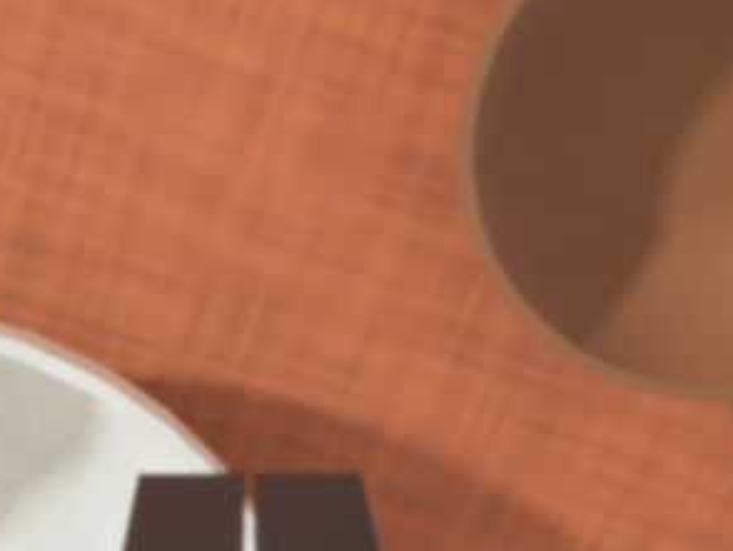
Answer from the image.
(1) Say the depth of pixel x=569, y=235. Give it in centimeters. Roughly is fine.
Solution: About 22 centimeters.
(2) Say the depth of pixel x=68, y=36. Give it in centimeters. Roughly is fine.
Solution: About 20 centimeters.
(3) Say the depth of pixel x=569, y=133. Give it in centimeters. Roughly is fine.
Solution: About 21 centimeters.
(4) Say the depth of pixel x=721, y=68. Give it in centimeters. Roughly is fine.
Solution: About 21 centimeters.
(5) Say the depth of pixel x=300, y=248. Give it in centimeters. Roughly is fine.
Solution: About 22 centimeters.
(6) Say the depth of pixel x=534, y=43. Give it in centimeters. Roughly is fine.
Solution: About 20 centimeters.
